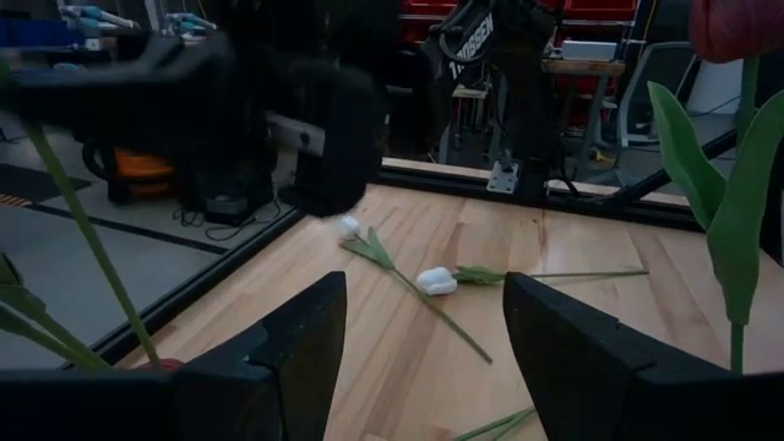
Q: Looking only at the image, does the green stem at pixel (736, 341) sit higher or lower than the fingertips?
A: lower
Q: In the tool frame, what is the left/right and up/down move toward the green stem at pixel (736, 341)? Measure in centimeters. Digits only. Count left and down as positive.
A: [-14.6, 5.6]
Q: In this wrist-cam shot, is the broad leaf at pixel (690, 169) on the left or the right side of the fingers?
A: right
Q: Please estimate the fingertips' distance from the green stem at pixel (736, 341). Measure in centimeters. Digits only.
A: 16.6
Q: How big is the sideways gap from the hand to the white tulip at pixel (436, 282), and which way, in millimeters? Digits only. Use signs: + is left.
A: -41
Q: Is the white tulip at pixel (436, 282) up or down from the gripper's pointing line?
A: down
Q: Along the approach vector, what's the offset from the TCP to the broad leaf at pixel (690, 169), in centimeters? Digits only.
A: 7.6
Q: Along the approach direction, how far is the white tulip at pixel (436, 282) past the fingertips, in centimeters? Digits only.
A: 34.7
